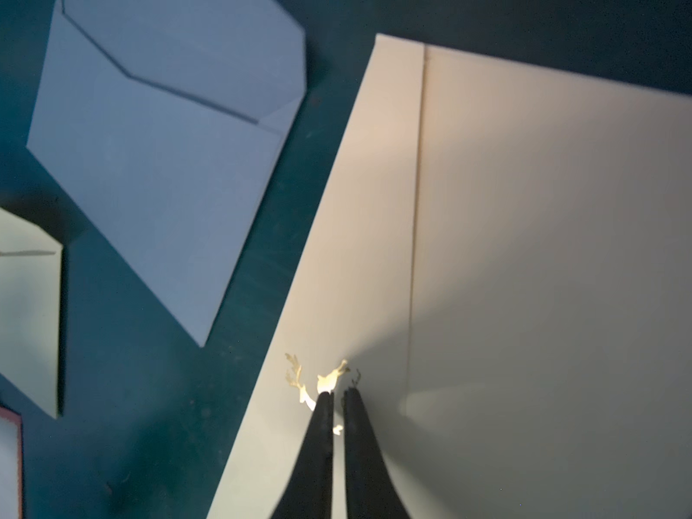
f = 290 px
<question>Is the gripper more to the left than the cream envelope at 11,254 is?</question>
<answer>no</answer>
